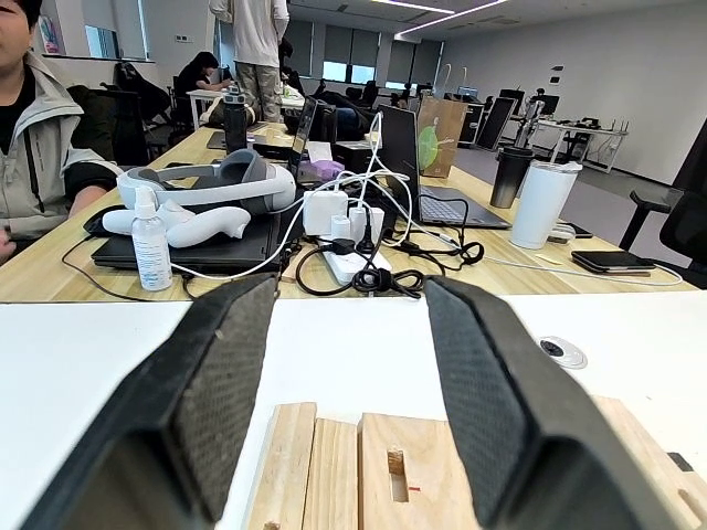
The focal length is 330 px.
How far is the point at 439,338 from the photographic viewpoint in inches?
3.63

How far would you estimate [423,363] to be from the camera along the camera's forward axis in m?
0.378

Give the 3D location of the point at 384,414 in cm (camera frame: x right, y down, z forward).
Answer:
(2.8, 11.8, 28.2)

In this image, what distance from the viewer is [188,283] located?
468 mm

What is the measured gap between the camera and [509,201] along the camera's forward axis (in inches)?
38.87

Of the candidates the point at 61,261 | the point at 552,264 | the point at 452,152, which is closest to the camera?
the point at 61,261

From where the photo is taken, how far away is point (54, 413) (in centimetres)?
27.3

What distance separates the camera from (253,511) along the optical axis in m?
0.213

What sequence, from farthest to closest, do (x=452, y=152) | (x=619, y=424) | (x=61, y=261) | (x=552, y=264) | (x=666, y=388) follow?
(x=452, y=152) > (x=552, y=264) > (x=61, y=261) > (x=666, y=388) > (x=619, y=424)

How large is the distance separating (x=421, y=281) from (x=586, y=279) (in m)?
0.342

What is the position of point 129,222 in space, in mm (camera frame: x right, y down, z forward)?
(-325, -76, 493)

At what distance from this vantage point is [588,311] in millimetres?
519

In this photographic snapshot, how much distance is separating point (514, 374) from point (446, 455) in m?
0.237

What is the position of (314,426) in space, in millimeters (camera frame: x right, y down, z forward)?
(-30, 123, 269)

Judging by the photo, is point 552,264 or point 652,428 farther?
point 552,264

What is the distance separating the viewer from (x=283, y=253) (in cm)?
54.2

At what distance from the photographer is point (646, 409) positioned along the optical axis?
35.5 centimetres

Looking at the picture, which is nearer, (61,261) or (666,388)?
(666,388)

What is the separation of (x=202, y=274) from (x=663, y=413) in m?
0.581

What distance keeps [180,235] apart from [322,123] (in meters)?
0.728

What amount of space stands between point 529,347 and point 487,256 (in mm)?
666

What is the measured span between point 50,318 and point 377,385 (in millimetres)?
365

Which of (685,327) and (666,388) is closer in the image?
(666,388)
